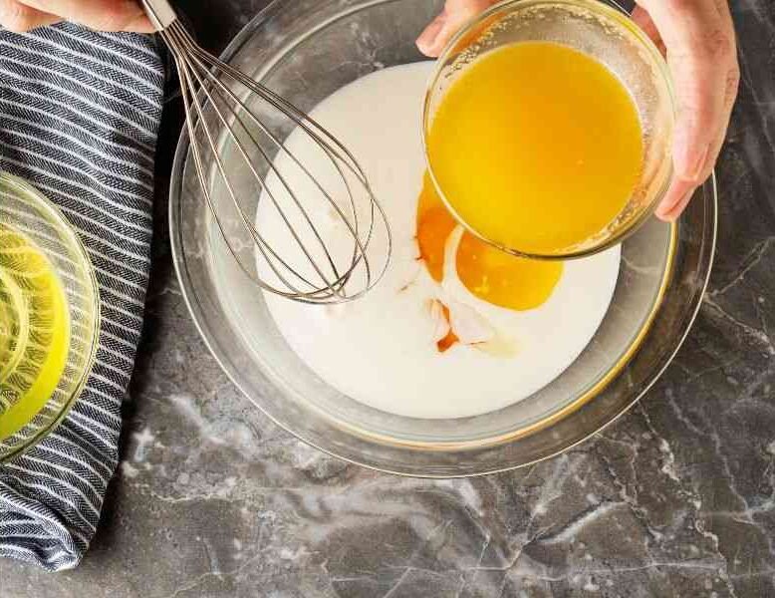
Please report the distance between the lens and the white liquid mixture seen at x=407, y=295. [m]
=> 0.56 metres
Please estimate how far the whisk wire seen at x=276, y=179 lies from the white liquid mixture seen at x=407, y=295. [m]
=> 0.08 metres
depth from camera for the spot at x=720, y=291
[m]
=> 0.57 metres
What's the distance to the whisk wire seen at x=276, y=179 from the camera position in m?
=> 0.57 metres
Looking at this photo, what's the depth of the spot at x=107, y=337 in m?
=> 0.56 metres
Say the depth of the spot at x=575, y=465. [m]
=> 0.57 metres
